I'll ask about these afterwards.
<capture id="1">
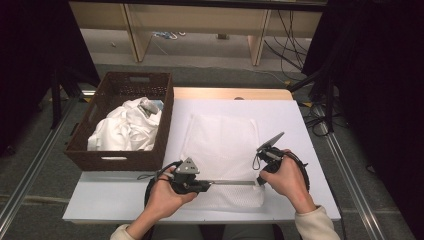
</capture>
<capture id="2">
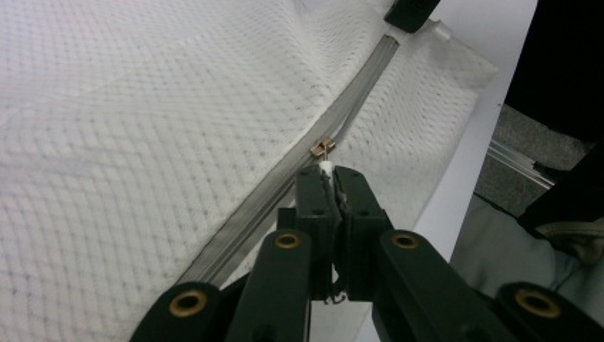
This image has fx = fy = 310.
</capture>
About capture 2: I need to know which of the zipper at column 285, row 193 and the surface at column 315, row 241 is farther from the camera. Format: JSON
{"result": "zipper at column 285, row 193"}
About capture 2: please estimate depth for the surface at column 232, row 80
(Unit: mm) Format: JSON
{"result_mm": 193}
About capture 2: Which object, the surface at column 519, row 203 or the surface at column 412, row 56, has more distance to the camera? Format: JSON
{"result": "surface at column 519, row 203"}
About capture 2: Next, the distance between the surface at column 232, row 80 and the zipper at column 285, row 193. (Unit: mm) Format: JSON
{"result_mm": 82}
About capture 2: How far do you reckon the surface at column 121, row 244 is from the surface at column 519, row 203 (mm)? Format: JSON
{"result_mm": 1296}
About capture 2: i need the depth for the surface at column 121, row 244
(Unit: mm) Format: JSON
{"result_mm": 137}
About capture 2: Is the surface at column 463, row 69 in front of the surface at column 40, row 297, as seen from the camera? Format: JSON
{"result": false}
